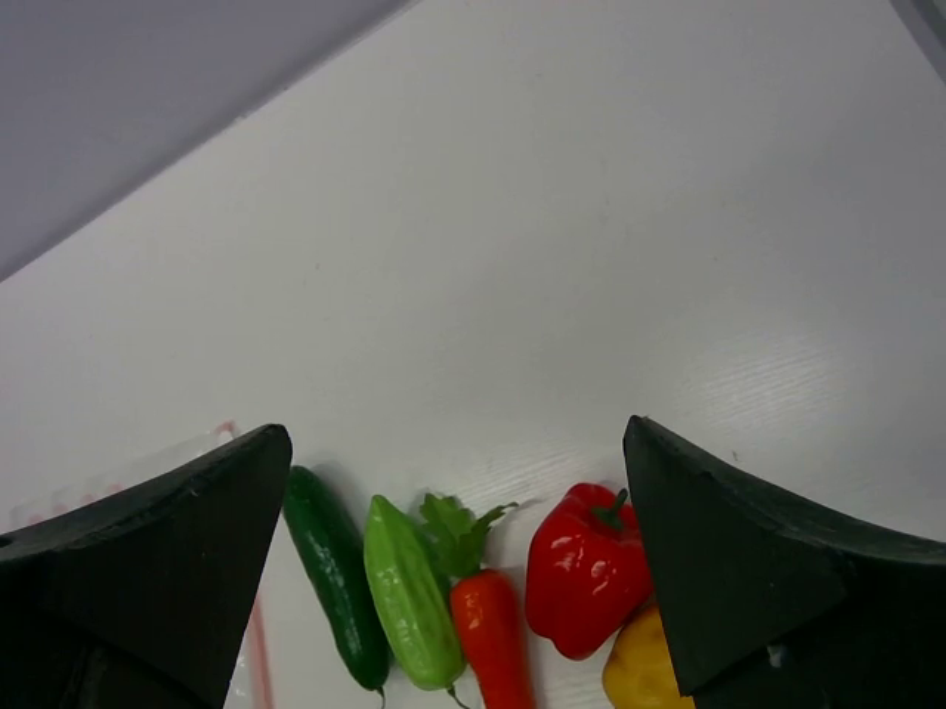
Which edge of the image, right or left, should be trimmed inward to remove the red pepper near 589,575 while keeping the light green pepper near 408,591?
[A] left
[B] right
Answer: B
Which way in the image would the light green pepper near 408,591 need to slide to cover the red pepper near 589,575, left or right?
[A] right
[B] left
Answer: A
